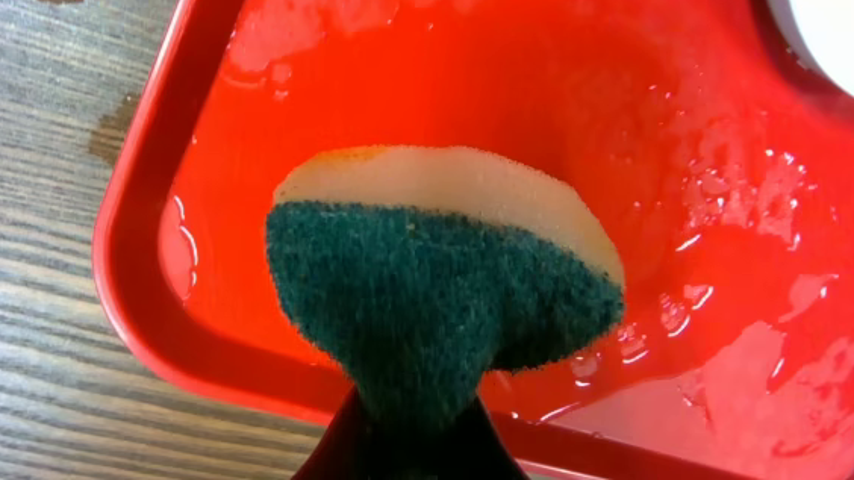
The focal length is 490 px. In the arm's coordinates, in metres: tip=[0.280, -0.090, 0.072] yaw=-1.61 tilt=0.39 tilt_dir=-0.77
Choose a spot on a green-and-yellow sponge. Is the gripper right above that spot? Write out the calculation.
Green-and-yellow sponge: at (438, 276)
Going straight down, the gripper lands at: (351, 263)
Gap right in the image ≈ -0.002 m
Gap up in the image ≈ 0.029 m (measured parallel to the ground, though from here the point appears below the landing spot)
Image right, in the arm's axes = (cos(yaw), sin(yaw)) = (cos(-1.61), sin(-1.61)) = (-0.039, -0.999)
Image up, in the arm's axes = (-sin(yaw), cos(yaw)) = (0.999, -0.039)
Move = gap right × image right + gap up × image up = -0.002 × (-0.039, -0.999) + 0.029 × (0.999, -0.039) = (0.029, 0.001) m
New position = tip + move = (0.280, -0.090) + (0.029, 0.001) = (0.309, -0.089) m
Length of the move = √(0.029² + 0.001²) = 0.029 m
Lined up (within 0.02 m)? 0.029 ≥ 0.02, so no
